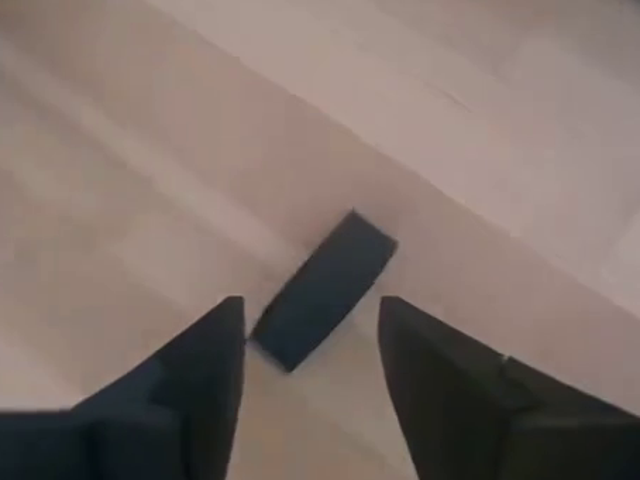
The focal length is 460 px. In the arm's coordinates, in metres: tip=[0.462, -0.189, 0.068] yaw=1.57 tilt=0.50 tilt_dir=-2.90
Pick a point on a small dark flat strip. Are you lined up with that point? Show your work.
Small dark flat strip: at (322, 288)
Going straight down, the gripper lands at: (309, 313)
Offset right in the picture ≈ 0.004 m
Offset up in the picture ≈ 0.008 m
Picture right, in the arm's axes = (cos(yaw), sin(yaw)) = (cos(1.57), sin(1.57)) = (0.001, 1.000)
Picture up, in the arm's axes = (-sin(yaw), cos(yaw)) = (-1.000, 0.001)
Move = offset right × picture right + offset up × picture up = 0.004 × (0.001, 1.000) + 0.008 × (-1.000, 0.001) = (-0.008, 0.004) m
New position = tip + move = (0.462, -0.189) + (-0.008, 0.004) = (0.454, -0.185) m
Length of the move = √((-0.008)² + 0.004²) = 0.009 m
Lined up (within 0.02 m)? 0.009 < 0.02, so yes
